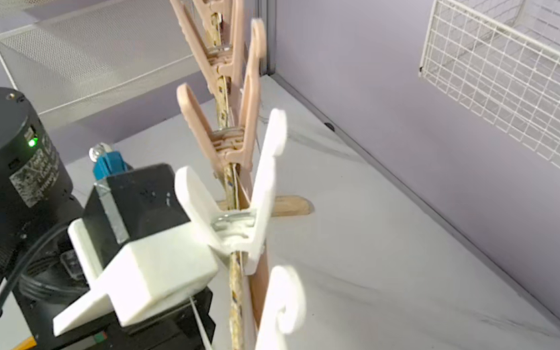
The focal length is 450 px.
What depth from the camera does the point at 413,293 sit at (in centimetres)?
63.7

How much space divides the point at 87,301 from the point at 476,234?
0.647 meters

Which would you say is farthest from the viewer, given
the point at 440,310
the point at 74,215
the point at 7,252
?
the point at 440,310

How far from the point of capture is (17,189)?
0.209 m

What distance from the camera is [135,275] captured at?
5.81 inches

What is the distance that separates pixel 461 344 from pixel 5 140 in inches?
22.63

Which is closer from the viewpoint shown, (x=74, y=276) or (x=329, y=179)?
(x=74, y=276)

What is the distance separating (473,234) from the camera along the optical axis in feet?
2.309

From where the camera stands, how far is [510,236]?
2.123 ft

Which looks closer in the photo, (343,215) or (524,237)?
(524,237)

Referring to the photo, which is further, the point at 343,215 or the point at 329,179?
the point at 329,179

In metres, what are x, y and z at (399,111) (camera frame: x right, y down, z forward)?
(0.190, -0.093, 0.733)

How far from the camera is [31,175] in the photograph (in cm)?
21.3

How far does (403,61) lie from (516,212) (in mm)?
255

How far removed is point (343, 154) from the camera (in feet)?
2.677

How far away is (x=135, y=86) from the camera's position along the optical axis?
0.677m

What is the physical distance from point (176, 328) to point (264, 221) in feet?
0.292

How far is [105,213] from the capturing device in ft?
0.505

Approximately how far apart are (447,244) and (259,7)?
21.72 inches

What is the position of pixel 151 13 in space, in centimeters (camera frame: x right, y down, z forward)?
(-21.1, -24.5, 74.5)

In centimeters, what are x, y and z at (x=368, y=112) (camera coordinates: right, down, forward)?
(15.4, -10.0, 79.7)

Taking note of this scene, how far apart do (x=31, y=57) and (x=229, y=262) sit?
2.124 feet

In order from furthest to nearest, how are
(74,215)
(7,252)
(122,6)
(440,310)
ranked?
(122,6) → (440,310) → (74,215) → (7,252)
